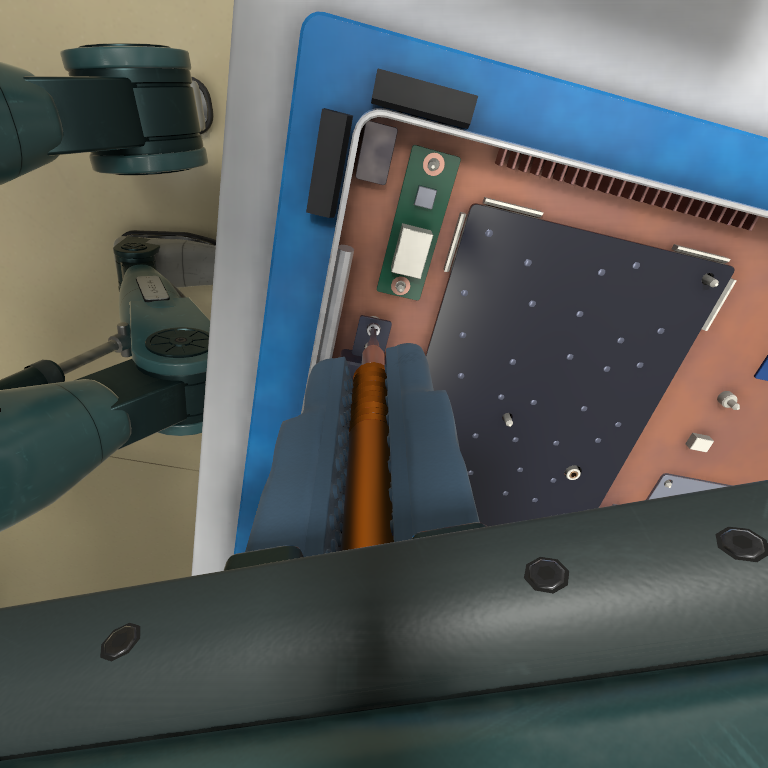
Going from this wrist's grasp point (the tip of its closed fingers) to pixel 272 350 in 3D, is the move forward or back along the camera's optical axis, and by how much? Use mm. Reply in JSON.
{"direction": "forward", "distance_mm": 47}

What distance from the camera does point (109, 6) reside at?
31.45 inches

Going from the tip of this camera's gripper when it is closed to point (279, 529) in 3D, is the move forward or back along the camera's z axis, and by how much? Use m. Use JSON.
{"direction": "back", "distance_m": 0.062}

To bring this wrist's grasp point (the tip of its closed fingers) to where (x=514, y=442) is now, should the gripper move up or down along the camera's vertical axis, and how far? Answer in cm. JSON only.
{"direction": "down", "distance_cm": 2.6}

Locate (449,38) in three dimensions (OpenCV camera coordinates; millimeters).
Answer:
(20, -107, 160)

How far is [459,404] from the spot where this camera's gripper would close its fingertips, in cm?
6.5

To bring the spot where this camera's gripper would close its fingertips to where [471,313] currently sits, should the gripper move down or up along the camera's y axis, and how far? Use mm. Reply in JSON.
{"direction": "up", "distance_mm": 25}

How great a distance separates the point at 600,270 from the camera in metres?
0.181

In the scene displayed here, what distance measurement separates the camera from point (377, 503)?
3.87 inches

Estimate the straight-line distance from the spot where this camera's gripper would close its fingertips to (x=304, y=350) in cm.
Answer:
5.6

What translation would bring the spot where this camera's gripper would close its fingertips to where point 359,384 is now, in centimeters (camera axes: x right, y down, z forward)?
(-0.3, 0.1, -1.2)

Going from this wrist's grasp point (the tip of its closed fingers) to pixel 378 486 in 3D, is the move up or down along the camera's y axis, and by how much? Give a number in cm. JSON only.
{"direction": "down", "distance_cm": 2.1}

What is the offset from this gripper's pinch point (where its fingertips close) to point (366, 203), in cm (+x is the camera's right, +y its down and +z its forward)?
(-0.3, -5.9, 1.9)

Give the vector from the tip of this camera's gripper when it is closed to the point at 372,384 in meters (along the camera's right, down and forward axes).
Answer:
(0.000, 0.001, -0.013)

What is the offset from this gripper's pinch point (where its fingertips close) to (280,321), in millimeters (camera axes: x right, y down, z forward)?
(-36, -22, 41)

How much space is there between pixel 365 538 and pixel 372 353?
0.079 meters

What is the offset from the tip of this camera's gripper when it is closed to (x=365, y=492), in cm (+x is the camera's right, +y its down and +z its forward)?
(0.0, 2.2, -5.2)

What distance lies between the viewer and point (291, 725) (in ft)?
0.163
